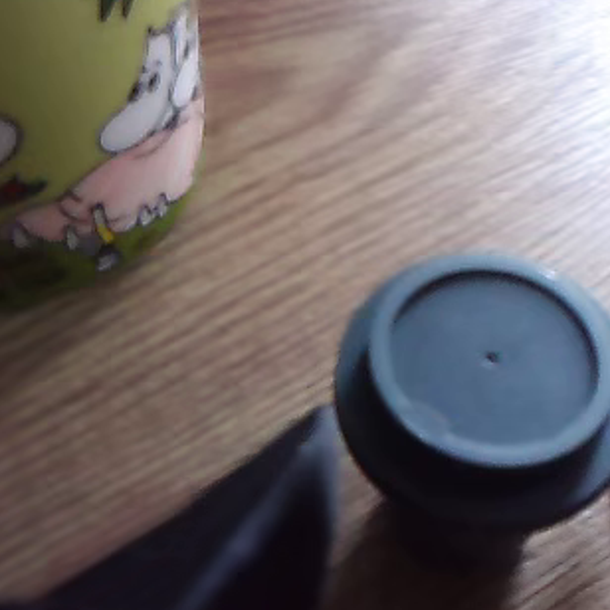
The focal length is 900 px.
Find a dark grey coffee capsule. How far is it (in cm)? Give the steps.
Location: (488, 387)
Opposite edges: (406, 271), (567, 516)
Size in pixels = √((567 − 406)² + (516 − 271)²) = 293 px
Actual size ≈ 3.3 cm
Depth = focal length × actual size / size in pixels = 900 × 3.3 / 293 = 10.1 cm
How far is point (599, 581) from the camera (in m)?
0.13
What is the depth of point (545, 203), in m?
0.17
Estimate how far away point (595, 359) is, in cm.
10.4
